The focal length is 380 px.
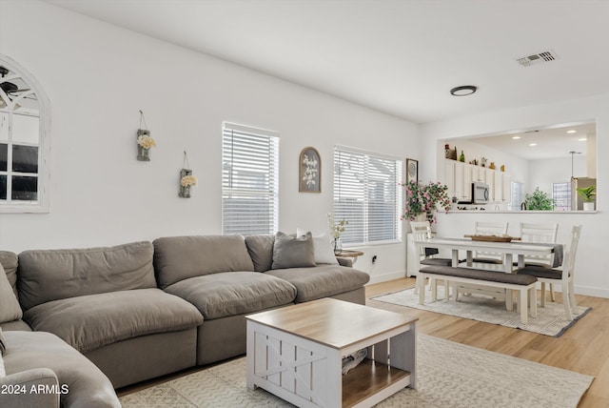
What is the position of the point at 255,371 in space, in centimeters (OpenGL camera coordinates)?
(-30, -104, -237)

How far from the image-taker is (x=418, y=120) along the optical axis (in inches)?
263

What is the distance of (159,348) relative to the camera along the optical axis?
2479 mm

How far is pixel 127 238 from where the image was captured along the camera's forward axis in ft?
11.0

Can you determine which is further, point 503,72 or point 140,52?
point 503,72

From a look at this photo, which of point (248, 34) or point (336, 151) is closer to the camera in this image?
point (248, 34)

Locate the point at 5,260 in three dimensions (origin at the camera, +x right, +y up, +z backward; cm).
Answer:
(-195, -37, -248)

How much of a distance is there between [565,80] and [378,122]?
97.9 inches

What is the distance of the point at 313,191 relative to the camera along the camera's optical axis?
4.98 m

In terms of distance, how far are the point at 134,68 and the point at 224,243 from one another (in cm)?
179

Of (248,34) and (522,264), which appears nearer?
(248,34)

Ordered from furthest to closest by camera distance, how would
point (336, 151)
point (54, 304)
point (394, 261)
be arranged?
point (394, 261)
point (336, 151)
point (54, 304)

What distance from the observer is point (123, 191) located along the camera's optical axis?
3342 mm

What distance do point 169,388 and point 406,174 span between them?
525 centimetres

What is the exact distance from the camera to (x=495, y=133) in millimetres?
6074

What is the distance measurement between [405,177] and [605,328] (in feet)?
11.6

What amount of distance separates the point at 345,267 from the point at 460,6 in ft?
8.61

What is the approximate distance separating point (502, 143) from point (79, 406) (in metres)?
9.26

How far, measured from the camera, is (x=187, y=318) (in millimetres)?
2562

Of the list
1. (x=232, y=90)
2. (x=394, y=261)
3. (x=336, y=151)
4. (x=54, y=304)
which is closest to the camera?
(x=54, y=304)

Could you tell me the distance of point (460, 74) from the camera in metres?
4.43

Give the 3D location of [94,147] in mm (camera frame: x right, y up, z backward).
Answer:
(-1759, 475, -3193)

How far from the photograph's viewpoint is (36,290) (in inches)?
101
